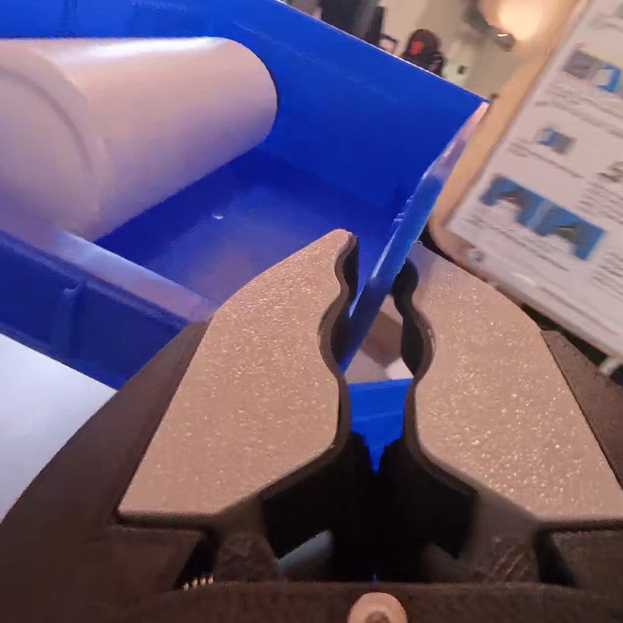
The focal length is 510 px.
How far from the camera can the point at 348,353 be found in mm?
121

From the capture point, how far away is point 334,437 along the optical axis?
76 millimetres

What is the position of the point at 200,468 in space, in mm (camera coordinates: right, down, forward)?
(-14, 21, 74)

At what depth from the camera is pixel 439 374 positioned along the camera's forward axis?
0.275 ft

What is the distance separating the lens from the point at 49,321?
5.43 inches

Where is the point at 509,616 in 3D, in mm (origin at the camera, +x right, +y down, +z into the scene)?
(20, 30, 51)

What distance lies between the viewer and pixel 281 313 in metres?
0.10

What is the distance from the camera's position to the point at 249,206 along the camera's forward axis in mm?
291

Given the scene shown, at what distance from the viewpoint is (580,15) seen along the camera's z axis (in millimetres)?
472

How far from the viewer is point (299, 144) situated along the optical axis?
36.1 centimetres

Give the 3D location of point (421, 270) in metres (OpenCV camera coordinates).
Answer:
(0.025, -0.009, 0.109)

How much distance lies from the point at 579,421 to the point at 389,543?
11.09 inches

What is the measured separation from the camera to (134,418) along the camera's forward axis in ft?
0.27
